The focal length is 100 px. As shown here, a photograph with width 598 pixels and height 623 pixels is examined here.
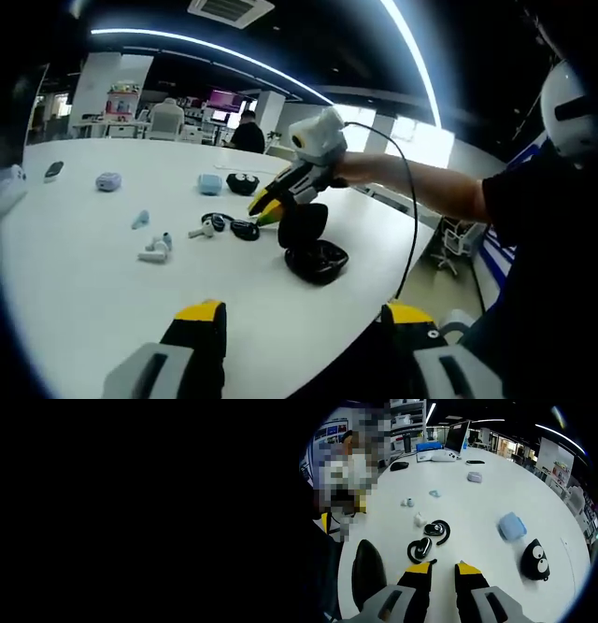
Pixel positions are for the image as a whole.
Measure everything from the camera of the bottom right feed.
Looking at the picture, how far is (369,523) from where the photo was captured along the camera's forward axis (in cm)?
17.3

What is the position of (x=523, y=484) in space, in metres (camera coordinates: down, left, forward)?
(-0.153, -0.369, 0.335)

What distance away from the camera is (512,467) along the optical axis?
1.774 ft

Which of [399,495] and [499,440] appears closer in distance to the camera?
[399,495]

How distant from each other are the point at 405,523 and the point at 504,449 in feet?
20.128

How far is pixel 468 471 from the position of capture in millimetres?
364

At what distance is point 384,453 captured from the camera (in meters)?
1.411

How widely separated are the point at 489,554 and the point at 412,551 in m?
0.118

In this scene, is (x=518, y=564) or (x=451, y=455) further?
(x=451, y=455)

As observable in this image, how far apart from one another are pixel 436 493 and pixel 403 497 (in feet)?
0.282

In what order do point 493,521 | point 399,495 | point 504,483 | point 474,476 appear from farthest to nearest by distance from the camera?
point 504,483 → point 474,476 → point 399,495 → point 493,521

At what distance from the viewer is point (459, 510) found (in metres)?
0.201

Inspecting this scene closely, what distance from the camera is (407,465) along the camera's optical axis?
0.404 metres

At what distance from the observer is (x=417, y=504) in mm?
213

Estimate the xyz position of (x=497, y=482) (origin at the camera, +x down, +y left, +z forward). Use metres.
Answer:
(-0.129, -0.195, 0.310)

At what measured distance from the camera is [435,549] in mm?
142

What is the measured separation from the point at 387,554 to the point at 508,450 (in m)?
6.151
